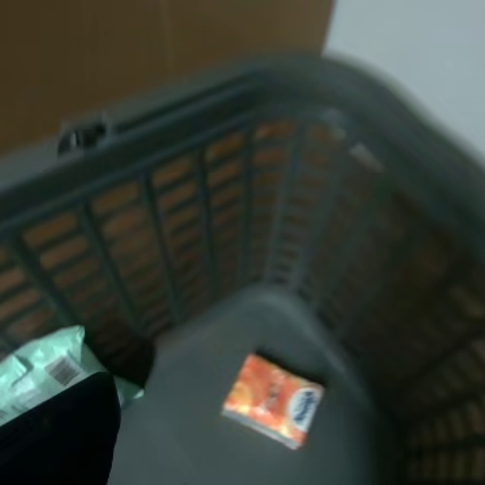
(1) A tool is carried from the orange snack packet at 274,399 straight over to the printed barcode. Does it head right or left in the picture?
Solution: left
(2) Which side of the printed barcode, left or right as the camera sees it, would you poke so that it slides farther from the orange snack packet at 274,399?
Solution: right
